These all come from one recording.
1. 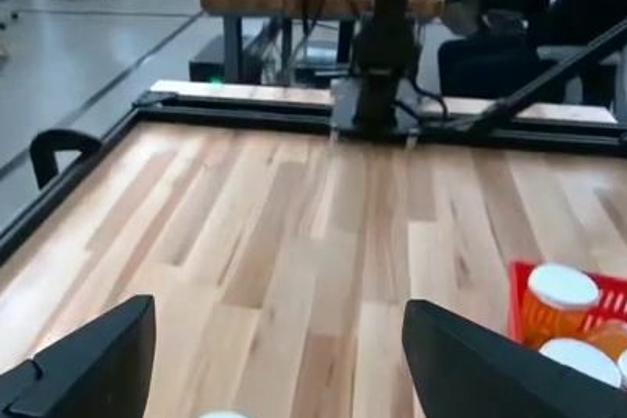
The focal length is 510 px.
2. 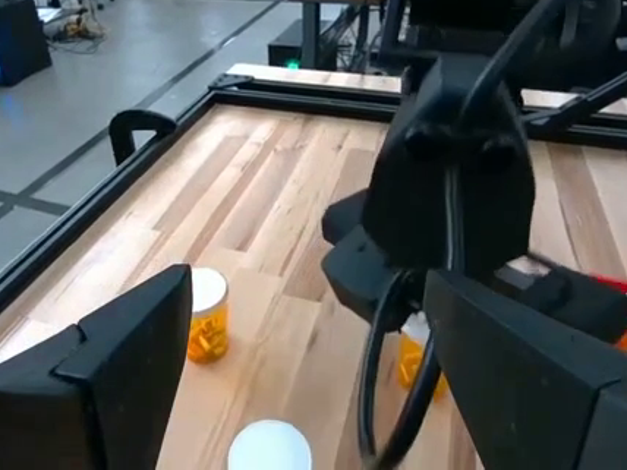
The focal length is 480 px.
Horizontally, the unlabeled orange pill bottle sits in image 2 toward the left.
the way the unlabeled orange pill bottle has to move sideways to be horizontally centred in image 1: left.
